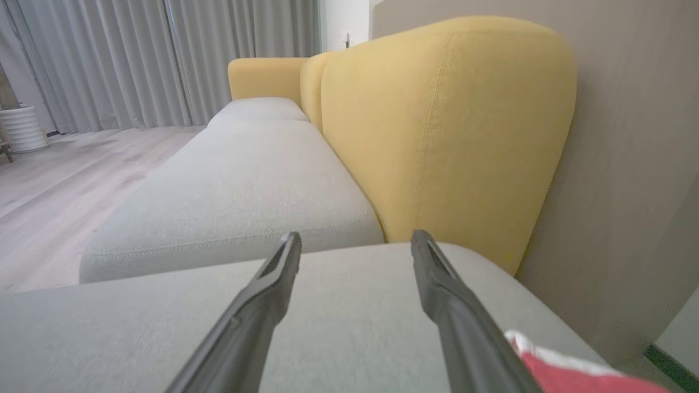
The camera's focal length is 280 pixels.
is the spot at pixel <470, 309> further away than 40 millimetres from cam yes
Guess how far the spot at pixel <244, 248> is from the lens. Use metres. 0.487 metres
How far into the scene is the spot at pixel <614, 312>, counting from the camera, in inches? 18.5 inches
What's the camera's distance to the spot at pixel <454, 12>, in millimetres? 845 millimetres
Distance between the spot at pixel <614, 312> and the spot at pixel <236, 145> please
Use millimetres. 1035 millimetres
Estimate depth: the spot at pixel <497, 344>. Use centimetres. 6.0 centimetres
